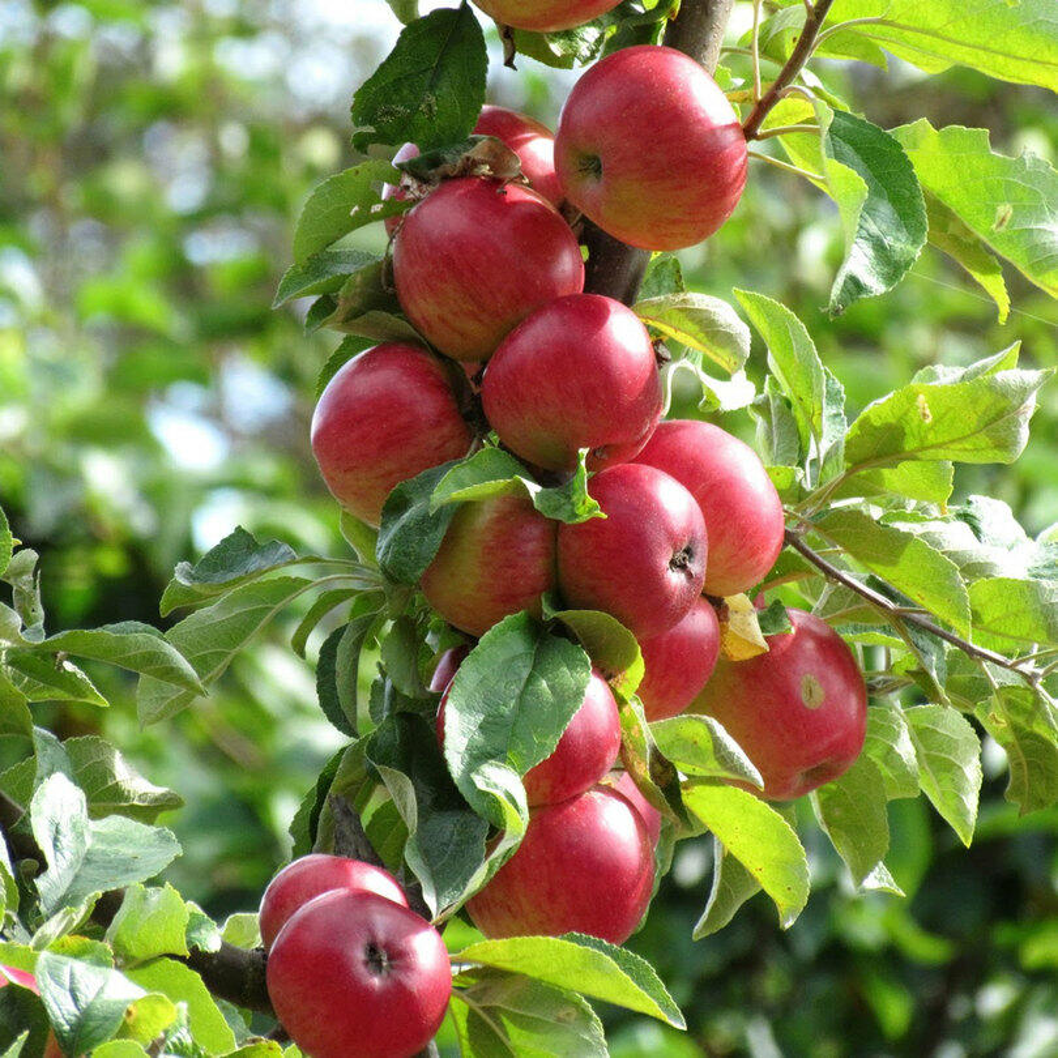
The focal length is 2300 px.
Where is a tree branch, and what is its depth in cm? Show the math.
Pixel: (907, 615)
Edge pixels: (786, 542), (1037, 683)
Span in the image = sqrt((1037 - 786)^2 + (683 - 542)^2) = 288 px
Real span: about 11.0 cm
Depth = focal length * real span / span in the image = 2300 * 11.0 / 288 = 87.8 cm
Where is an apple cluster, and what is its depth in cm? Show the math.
Pixel: (632, 457)
Edge pixels: (521, 7), (632, 928)
Span in the image = sqrt((632 - 521)^2 + (928 - 7)^2) = 928 px
Real span: about 32.7 cm
Depth = focal length * real span / span in the image = 2300 * 32.7 / 928 = 81.0 cm
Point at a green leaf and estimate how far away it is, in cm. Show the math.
Pixel: (581, 969)
Edge pixels: (464, 948), (678, 1009)
Span in the image = sqrt((678 - 464)^2 + (1009 - 948)^2) = 223 px
Real span: about 7.1 cm
Depth = focal length * real span / span in the image = 2300 * 7.1 / 223 = 73.2 cm
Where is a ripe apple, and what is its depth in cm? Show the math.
Pixel: (652, 149)
Edge pixels: (608, 58), (694, 243)
Span in the image = sqrt((694 - 608)^2 + (243 - 58)^2) = 204 px
Real span: about 7.1 cm
Depth = focal length * real span / span in the image = 2300 * 7.1 / 204 = 80.0 cm
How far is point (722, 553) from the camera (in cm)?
83.6
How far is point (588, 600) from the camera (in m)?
0.796
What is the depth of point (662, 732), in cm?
80.5
